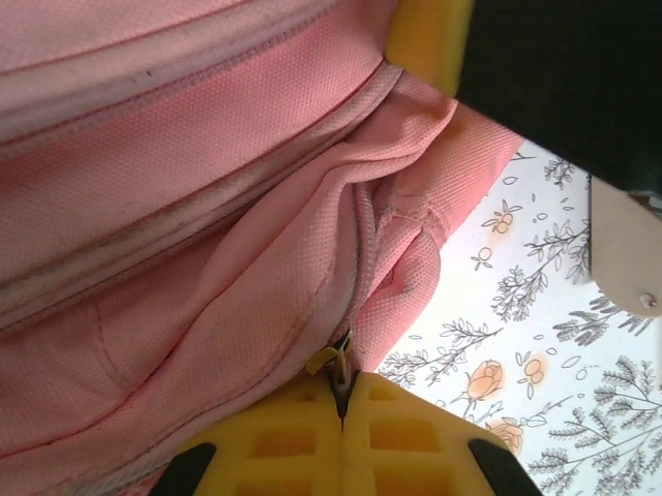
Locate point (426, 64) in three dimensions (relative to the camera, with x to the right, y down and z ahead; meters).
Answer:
(0.018, -0.036, 0.078)

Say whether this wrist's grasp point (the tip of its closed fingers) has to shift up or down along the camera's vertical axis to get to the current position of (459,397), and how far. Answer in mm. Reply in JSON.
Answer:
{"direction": "down", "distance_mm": 30}

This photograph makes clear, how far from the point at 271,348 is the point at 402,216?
0.149 ft

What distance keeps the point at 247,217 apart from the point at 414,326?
0.304 ft

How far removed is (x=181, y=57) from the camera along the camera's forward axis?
0.254ft

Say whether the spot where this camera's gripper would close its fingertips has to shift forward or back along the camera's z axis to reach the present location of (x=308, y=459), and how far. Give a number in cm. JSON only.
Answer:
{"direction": "back", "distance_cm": 3.4}

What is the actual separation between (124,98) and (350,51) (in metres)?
0.050

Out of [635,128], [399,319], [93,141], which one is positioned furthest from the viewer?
[399,319]

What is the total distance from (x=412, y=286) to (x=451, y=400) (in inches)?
3.87

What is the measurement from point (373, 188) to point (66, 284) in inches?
2.82

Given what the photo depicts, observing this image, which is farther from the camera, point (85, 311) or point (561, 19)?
point (85, 311)

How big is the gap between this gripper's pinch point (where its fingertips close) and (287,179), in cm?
5.2

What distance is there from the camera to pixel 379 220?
10.1cm

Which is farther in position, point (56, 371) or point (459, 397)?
point (459, 397)

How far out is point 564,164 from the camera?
0.165 metres

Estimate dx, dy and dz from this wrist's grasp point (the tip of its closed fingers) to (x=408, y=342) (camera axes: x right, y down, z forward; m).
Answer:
(0.027, 0.003, 0.065)

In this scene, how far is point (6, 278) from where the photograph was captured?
77 mm

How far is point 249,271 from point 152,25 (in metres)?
0.051

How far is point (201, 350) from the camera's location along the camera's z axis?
83mm

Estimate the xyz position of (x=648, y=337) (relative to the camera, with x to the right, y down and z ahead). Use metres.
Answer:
(0.160, 0.045, 0.204)

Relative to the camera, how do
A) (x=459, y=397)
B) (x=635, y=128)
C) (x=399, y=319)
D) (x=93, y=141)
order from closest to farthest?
(x=635, y=128)
(x=93, y=141)
(x=399, y=319)
(x=459, y=397)

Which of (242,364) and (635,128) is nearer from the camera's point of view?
(635,128)

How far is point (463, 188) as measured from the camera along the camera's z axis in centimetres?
10.4

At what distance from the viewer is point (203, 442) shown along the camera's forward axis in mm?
63

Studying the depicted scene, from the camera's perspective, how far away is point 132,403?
8.7 centimetres

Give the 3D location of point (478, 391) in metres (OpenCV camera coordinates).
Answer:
(0.063, 0.063, 0.176)

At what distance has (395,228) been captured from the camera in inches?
3.94
